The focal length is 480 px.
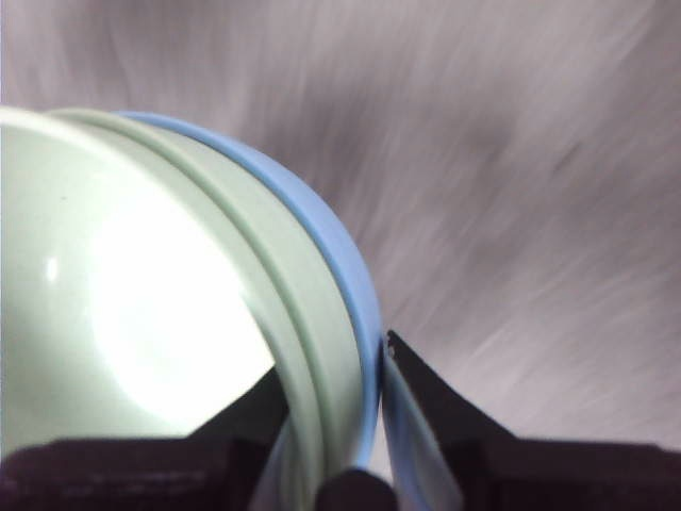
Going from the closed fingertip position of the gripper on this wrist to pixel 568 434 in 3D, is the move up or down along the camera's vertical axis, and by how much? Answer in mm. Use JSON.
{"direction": "down", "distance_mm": 40}

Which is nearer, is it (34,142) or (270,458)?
(270,458)

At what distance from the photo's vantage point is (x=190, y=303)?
0.152m

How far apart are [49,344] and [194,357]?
0.145 ft

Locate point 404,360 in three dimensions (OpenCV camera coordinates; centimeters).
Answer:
(1.3, 2.5, 11.3)

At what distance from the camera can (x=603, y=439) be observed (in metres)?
0.181

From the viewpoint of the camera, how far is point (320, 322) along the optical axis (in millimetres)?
98

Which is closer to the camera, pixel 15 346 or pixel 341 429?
pixel 341 429

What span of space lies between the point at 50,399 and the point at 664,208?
21.6cm

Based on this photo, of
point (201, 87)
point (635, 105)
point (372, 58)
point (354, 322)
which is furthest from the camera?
point (201, 87)

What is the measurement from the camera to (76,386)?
0.154m

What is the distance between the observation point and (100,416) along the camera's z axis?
155mm

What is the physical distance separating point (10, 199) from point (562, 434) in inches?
7.96

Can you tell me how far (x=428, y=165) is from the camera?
201 mm

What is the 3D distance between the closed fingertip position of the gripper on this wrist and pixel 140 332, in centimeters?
7.6

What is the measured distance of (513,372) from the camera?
19.2cm

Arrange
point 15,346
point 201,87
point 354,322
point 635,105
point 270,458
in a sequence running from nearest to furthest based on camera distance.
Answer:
point 270,458
point 354,322
point 15,346
point 635,105
point 201,87

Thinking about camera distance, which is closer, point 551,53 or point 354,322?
point 354,322

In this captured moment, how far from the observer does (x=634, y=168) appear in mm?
175

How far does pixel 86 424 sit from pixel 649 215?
0.204 metres

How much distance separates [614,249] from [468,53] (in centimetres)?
9.5

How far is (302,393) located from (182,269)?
0.251 ft

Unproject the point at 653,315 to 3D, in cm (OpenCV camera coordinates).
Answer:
(11.0, 2.2, 17.5)

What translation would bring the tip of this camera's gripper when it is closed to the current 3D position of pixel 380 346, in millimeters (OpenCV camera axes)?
(8, -4, 8)

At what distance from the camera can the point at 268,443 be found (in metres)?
0.083

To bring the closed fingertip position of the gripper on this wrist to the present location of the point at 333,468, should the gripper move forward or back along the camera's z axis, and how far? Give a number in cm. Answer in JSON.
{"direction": "back", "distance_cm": 2.6}

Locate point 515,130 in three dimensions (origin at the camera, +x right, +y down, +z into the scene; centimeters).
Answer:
(6.5, -4.8, 18.9)
